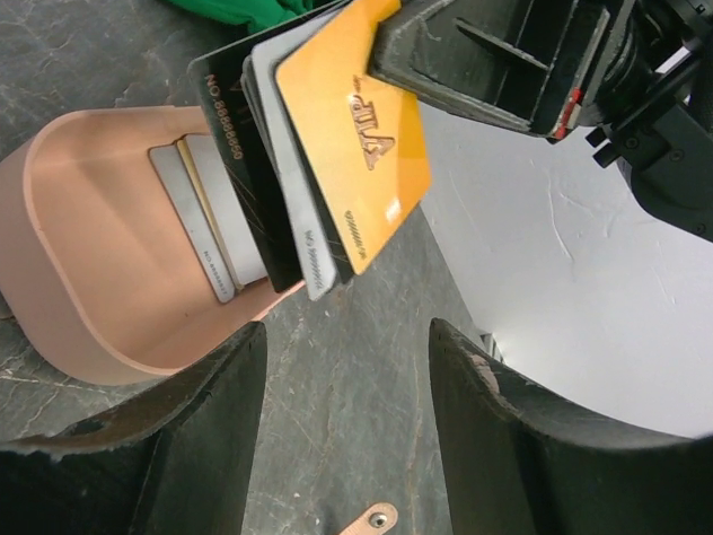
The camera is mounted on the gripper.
I want to know how far the point at (441, 505) is from the camera. Reply in plain English.
The point at (441, 505) sits about 42.6 centimetres away.
From this vantage point, how far off is the point at (561, 301)? Reply in plain English.
I'd say 65.0 centimetres.
Of the point at (528, 428) and the point at (290, 72), which one is farther from the camera? Reply in plain English.
Probably the point at (290, 72).
is the point at (134, 81) behind the point at (539, 58) depth-wise
Yes.
I'm wondering how far the point at (509, 361) is from the point at (441, 505). Reply in plain English.
~34.8 centimetres
200 centimetres — is the point at (509, 361) closer than that to the camera?
Yes.
